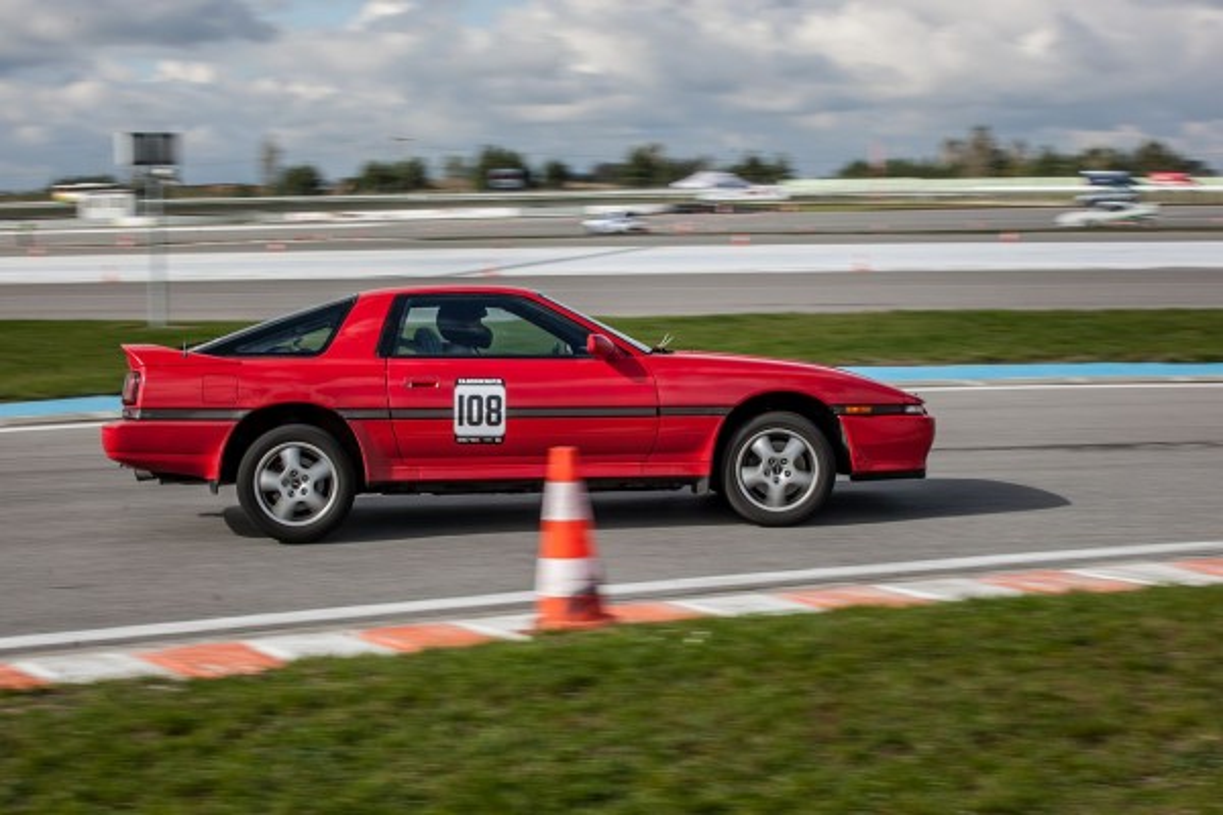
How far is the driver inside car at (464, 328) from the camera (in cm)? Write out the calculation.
Opposite edges: (437, 329), (490, 329)
True span ~ 29.0 cm
Span in pixels = 490 - 437 = 53 px
Focal length ~ 1580 px
Depth = focal length * true span / span in pixels = 1580 * 29.0 / 53 = 864.5 cm
